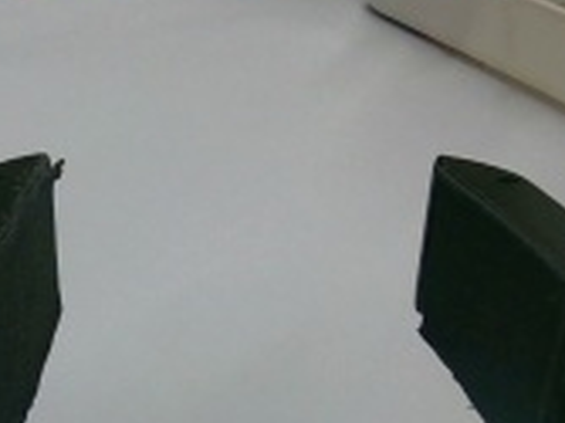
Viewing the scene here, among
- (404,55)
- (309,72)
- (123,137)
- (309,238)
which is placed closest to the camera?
(309,238)

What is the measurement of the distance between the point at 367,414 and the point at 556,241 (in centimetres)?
17.4

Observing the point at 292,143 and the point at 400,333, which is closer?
the point at 400,333

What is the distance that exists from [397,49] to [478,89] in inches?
2.12

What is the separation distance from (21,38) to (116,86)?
69 millimetres

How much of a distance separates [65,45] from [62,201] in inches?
5.02

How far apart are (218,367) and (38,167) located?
161 mm

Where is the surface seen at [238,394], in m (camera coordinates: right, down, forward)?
(-0.015, 0.062, 0.246)

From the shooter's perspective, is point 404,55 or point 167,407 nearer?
point 167,407

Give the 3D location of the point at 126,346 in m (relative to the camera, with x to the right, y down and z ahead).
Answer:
(-0.055, 0.048, 0.252)

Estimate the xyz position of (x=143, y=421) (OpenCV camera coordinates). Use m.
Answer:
(-0.045, 0.068, 0.231)

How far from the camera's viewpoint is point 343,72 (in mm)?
413

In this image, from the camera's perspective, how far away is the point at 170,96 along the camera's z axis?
37.1cm

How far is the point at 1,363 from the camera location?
0.263ft

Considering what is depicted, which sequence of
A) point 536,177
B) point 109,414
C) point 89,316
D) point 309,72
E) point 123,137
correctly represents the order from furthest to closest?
point 309,72, point 536,177, point 123,137, point 89,316, point 109,414

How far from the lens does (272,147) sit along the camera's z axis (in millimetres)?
353

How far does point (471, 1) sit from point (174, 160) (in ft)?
0.624

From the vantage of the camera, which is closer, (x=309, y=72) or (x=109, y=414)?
(x=109, y=414)

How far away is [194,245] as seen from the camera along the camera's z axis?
0.296m

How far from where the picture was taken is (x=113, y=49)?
0.397m

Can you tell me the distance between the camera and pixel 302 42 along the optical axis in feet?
1.413

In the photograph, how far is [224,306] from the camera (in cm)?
27.4

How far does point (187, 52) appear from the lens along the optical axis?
0.405 metres
